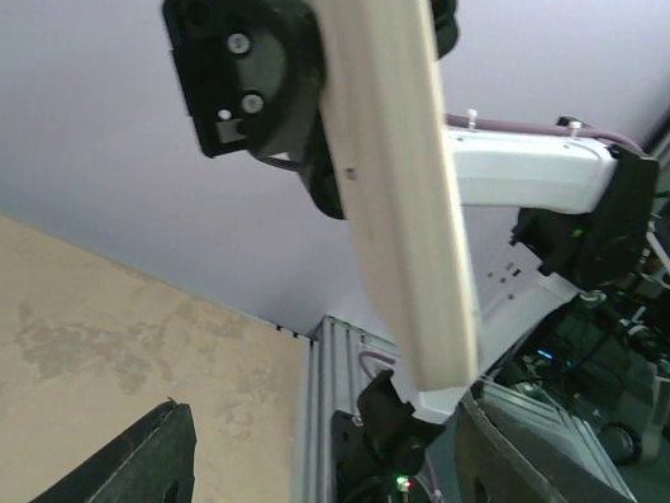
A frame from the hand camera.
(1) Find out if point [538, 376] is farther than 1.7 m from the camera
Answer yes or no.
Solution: Yes.
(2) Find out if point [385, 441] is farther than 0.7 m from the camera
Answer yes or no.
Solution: No.
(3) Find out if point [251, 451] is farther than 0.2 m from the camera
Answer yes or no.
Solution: Yes.
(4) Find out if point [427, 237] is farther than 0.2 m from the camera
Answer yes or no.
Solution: No.
